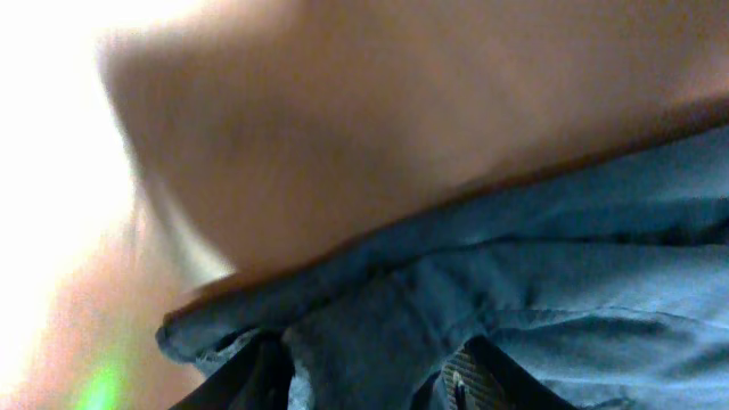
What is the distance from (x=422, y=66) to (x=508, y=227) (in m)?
0.047

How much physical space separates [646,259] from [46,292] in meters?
0.144

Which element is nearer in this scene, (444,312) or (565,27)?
(565,27)

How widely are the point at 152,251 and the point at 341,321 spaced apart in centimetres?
4.5

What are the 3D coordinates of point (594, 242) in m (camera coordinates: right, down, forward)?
(0.061, 0.010, 0.099)

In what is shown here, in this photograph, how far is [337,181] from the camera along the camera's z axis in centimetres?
7.4

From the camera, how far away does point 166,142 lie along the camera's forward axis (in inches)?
2.42

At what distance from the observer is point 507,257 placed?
0.094 metres

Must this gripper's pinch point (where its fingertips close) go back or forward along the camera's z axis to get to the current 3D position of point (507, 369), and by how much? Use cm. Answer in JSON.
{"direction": "back", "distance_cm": 2.7}

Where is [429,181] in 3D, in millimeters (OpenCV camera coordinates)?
(13, -5, 78)

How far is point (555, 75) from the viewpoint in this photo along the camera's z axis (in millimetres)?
69

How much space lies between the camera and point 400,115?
0.067m

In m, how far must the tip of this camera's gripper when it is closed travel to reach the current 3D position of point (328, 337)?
0.010

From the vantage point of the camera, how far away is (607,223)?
95mm

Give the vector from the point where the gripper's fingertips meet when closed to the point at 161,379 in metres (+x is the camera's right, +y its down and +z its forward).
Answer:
(-0.056, 0.014, 0.006)

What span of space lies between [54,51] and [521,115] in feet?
0.253

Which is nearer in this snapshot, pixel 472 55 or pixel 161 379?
pixel 472 55

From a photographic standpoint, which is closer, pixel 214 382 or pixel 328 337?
pixel 214 382

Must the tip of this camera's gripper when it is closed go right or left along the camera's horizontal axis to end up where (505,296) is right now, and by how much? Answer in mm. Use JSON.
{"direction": "right", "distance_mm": 37}

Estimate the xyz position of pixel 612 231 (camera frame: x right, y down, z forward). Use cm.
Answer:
(6.5, 0.7, 9.7)

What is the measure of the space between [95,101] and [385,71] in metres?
0.045

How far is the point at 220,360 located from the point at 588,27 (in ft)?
0.358

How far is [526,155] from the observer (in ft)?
0.260

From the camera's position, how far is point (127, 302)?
8.1 cm

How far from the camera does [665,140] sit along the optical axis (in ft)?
0.278
